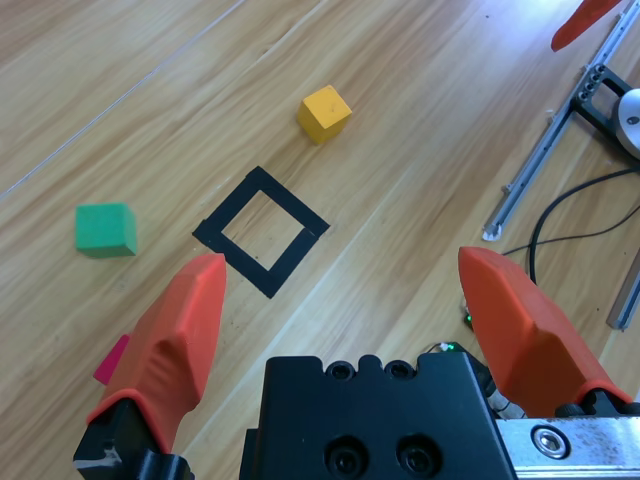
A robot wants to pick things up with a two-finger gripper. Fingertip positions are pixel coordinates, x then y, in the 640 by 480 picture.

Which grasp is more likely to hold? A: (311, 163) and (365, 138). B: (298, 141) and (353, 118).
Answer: B

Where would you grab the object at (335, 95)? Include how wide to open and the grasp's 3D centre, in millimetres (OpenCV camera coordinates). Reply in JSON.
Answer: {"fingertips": [[304, 94], [343, 146]], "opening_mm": 75, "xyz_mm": [5, -139, 445]}

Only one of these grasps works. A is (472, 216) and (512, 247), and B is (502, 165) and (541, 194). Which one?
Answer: B

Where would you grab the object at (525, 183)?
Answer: [[506, 175], [530, 195]]

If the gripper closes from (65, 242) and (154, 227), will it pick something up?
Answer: Yes

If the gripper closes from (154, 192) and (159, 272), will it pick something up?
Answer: No

